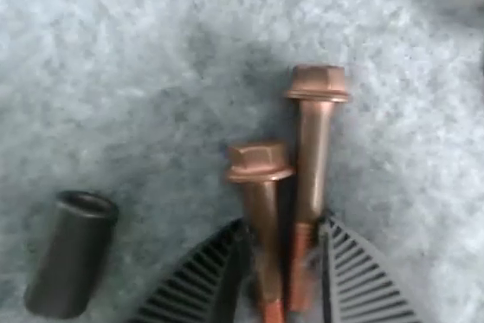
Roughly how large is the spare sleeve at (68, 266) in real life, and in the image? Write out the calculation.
True size ≈ 3.7 cm
Endpoints: (52, 318), (93, 193)
Apparent size = sqrt((93 - 52)^2 + (318 - 193)^2) = 132 px
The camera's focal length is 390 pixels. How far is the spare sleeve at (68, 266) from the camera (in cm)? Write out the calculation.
Depth = focal length * true size / apparent size = 390 * 3.7 / 132 = 10.9 cm
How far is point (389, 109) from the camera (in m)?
0.11
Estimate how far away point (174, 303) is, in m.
0.09
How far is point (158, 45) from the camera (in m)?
0.11
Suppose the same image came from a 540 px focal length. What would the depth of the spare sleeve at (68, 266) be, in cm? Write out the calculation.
Depth = focal length * true size / apparent size = 540 * 3.7 / 132 = 15.1 cm
